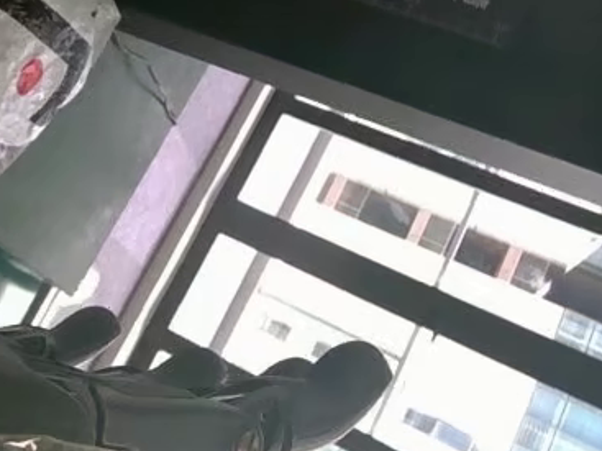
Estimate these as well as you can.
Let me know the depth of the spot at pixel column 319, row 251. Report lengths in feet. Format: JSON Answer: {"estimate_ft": 6.9}
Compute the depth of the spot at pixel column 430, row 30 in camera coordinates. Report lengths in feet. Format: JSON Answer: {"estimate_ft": 1.2}
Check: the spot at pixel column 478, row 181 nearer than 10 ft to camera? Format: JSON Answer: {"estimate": true}
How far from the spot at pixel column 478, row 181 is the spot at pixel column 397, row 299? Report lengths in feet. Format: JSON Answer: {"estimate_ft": 1.4}
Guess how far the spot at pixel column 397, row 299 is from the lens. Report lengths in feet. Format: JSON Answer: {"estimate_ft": 6.7}
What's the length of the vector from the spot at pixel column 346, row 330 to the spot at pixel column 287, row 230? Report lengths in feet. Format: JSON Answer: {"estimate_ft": 1.1}
